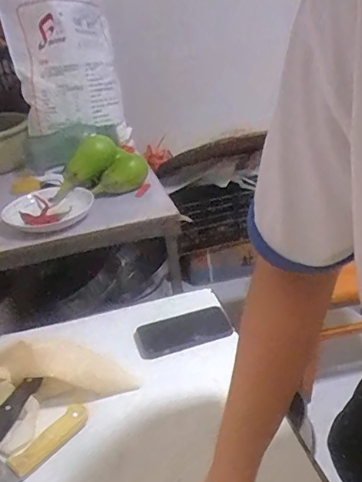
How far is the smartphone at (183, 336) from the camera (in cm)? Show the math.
Edges: (136, 345), (228, 319)
Real size across the line of sight ≈ 15.6 cm
Apparent size = √((228 - 136)² + (345 - 319)²) = 96 px
Focal length ≈ 460 px
Depth = focal length · real size / apparent size = 460 · 15.6 / 96 = 74.8 cm
